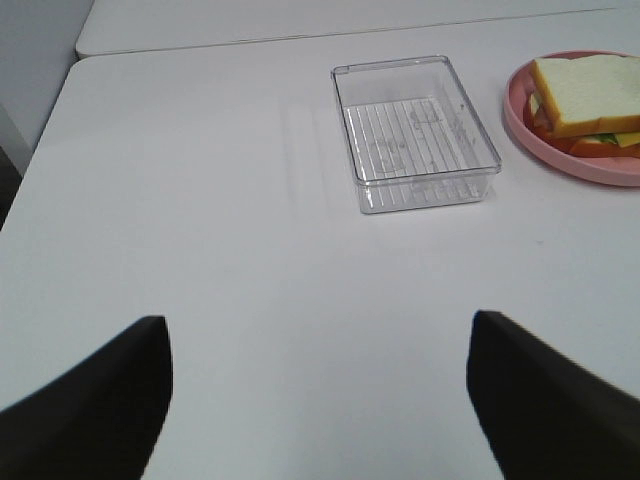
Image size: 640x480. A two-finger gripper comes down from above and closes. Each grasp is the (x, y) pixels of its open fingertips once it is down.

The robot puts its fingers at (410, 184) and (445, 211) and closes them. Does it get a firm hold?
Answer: No

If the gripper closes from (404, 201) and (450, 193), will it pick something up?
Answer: No

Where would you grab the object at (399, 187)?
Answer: [[329, 143], [358, 141]]

